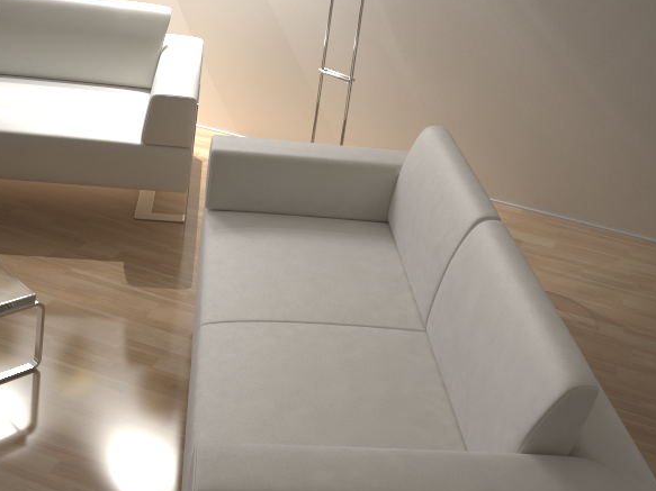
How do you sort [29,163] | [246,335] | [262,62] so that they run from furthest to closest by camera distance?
1. [262,62]
2. [29,163]
3. [246,335]

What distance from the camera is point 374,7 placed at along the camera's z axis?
4496mm

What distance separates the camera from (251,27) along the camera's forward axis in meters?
4.74

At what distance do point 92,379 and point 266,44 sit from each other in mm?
2196

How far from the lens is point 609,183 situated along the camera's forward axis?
175 inches

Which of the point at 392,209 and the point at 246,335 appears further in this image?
the point at 392,209

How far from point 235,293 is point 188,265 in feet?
3.20

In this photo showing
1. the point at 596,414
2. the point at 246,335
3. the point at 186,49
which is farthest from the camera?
the point at 186,49

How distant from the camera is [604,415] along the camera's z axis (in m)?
2.17

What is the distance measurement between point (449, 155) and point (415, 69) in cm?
164

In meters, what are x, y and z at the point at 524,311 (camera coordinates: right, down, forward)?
(0.43, 0.14, 2.22)

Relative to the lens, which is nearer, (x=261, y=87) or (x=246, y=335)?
(x=246, y=335)

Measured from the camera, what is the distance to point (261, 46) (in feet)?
15.6

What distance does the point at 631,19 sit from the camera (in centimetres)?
413

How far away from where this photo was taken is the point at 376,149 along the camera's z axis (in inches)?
134

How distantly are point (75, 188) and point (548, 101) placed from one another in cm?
210

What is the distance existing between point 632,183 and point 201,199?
1910 millimetres

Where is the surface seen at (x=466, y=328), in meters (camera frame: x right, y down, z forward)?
(0.33, 0.19, 2.43)

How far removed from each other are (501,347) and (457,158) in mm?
882

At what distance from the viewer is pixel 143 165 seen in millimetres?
3767

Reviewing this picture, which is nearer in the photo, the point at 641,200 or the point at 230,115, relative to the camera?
the point at 641,200

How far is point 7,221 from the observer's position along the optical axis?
152 inches

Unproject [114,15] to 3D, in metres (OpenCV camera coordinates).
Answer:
(-0.92, -0.98, 4.16)
